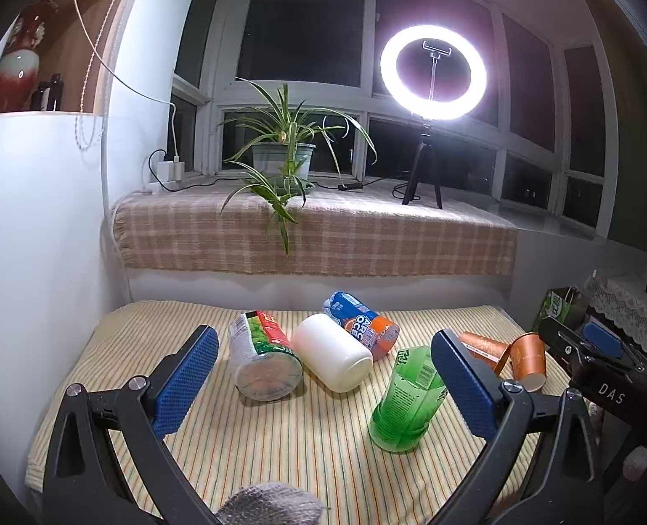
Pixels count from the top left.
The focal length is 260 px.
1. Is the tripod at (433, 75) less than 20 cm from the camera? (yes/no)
no
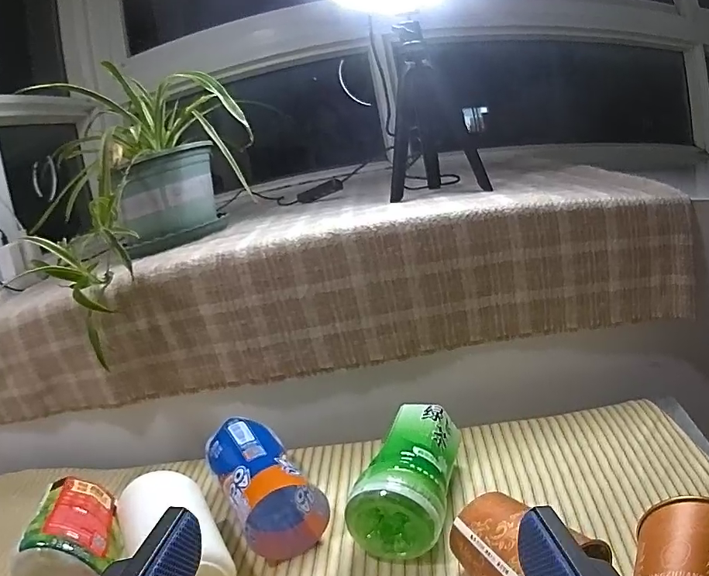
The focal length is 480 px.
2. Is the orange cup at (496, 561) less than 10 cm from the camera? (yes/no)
no
